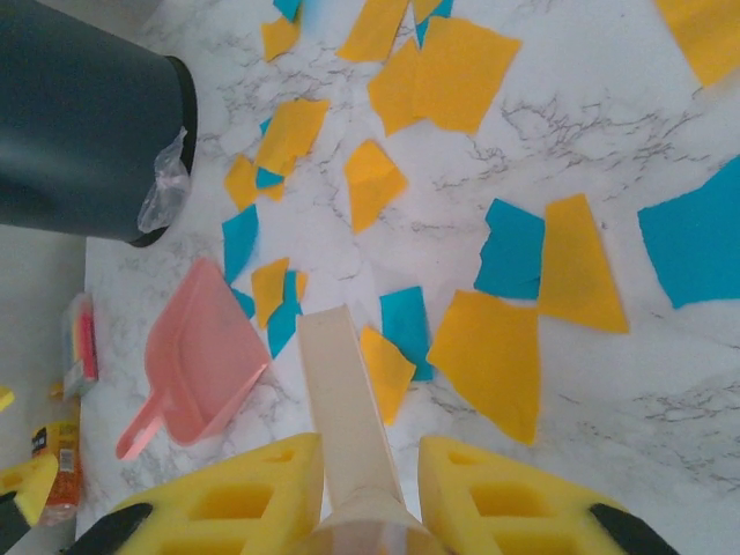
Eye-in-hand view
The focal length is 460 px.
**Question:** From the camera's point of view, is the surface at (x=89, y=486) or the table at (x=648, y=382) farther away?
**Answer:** The surface at (x=89, y=486).

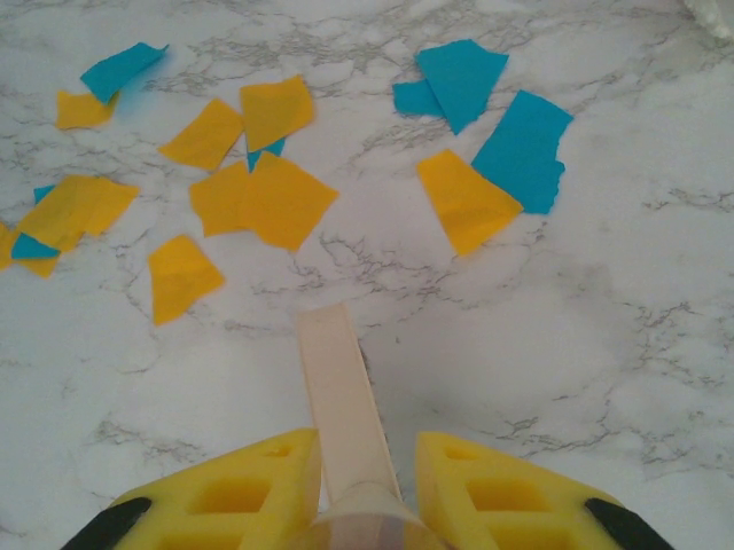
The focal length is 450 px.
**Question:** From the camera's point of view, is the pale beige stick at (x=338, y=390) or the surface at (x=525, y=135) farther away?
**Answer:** The surface at (x=525, y=135).

